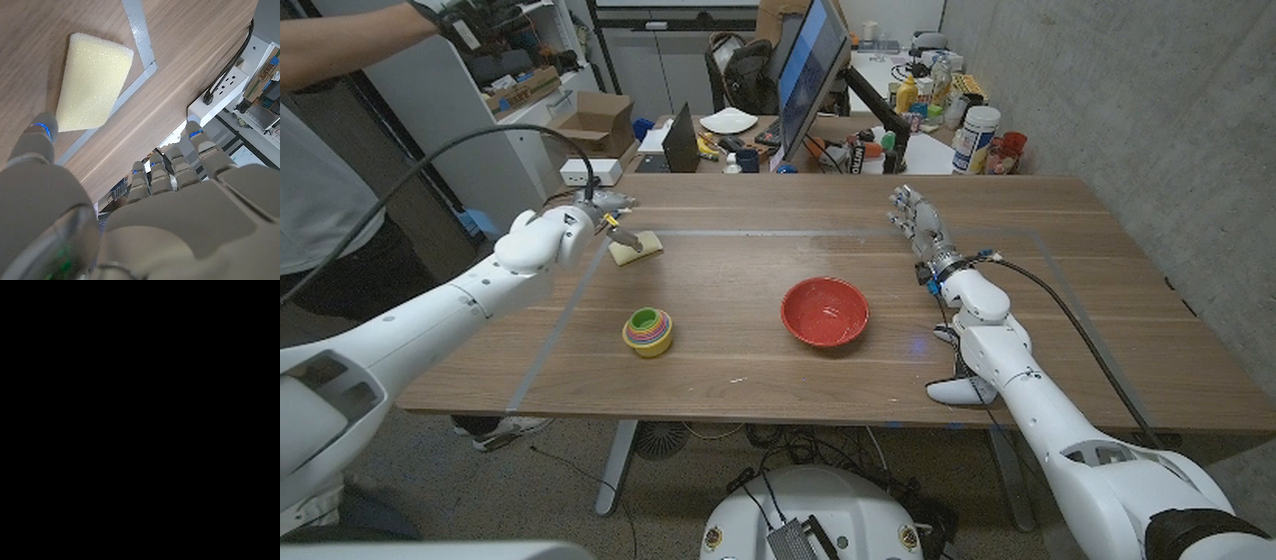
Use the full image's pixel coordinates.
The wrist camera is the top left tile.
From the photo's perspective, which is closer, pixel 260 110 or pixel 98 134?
pixel 98 134

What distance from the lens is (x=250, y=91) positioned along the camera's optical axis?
1606 millimetres

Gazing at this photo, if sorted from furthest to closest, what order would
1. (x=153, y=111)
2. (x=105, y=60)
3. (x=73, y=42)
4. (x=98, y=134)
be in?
(x=153, y=111) > (x=98, y=134) > (x=105, y=60) > (x=73, y=42)

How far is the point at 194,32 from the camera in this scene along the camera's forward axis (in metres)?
0.262

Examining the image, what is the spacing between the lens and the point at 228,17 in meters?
0.294

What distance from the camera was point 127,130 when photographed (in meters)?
0.332

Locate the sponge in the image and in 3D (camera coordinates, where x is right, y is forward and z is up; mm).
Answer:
(92, 92), at (-53, 188, 48)

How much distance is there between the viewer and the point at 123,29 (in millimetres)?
180

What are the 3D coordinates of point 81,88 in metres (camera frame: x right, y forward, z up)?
(-0.062, 0.174, 0.049)

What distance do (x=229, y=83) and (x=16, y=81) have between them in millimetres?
429

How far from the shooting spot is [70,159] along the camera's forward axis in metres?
0.270

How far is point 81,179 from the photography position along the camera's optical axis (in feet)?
1.131

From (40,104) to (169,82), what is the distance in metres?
0.214

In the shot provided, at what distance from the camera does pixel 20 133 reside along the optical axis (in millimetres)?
176

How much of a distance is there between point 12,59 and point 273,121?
2.096 metres

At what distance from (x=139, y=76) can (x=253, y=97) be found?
1688mm

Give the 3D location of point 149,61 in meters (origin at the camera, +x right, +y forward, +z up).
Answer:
(0.010, 0.239, 0.096)

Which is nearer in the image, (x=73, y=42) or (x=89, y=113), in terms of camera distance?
(x=73, y=42)
